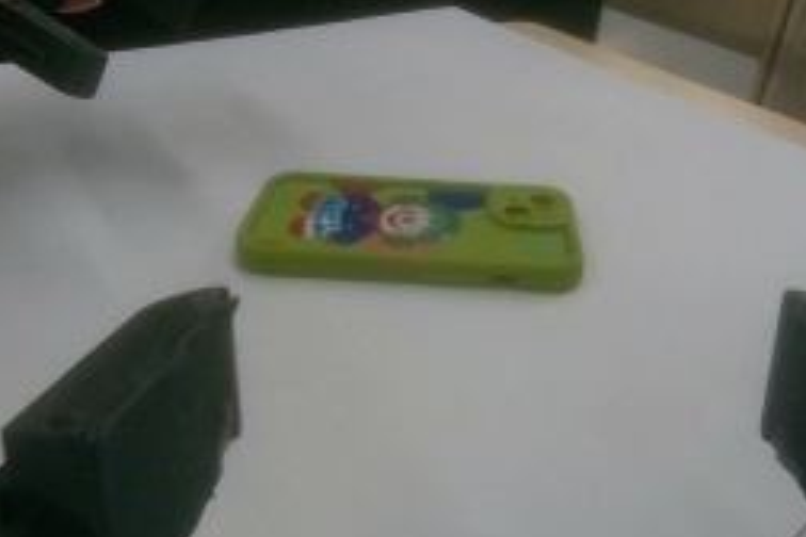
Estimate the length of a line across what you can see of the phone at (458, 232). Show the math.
Physical size ≈ 14.9 cm
Endpoints: (245, 220), (577, 240)
Size in pixels = sqrt((577 - 245)^2 + (240 - 220)^2) = 333 px
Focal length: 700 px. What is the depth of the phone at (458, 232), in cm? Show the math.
Distance = focal length * physical size / size in pixels = 700 * 14.9 / 333 = 31.3 cm
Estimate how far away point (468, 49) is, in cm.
56.7
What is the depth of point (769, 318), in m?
0.294
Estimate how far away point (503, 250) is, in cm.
30.3
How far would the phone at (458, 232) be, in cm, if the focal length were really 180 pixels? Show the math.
Distance = focal length * physical size / size in pixels = 180 * 14.9 / 333 = 8.1 cm
